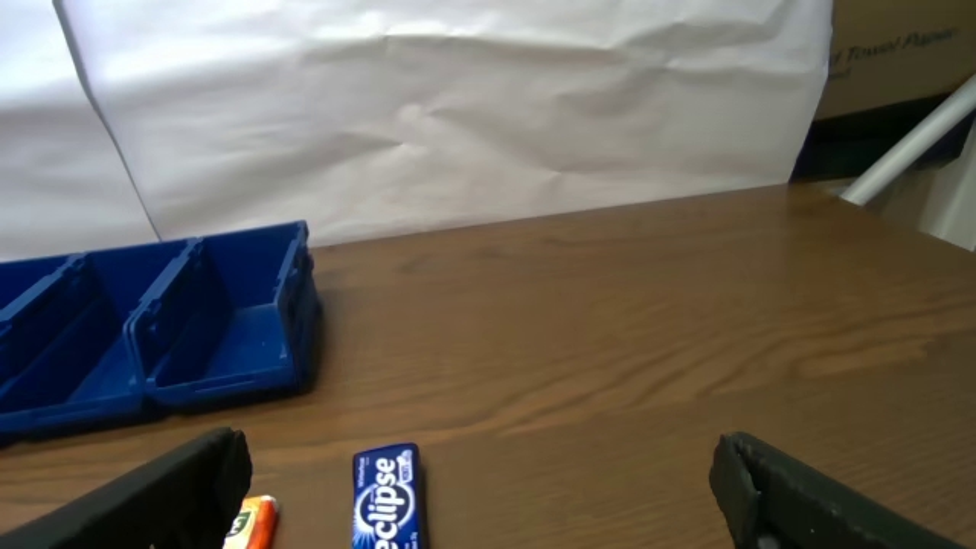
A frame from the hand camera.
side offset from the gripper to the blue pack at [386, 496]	left 0.055 m
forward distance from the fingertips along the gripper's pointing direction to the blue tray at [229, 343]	0.282 m
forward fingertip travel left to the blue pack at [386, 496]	0.106 m
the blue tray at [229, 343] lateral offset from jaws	left 0.231 m
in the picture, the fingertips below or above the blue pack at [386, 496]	above
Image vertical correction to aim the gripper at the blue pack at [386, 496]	down
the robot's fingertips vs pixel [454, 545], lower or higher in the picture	higher
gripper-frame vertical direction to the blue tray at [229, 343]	down
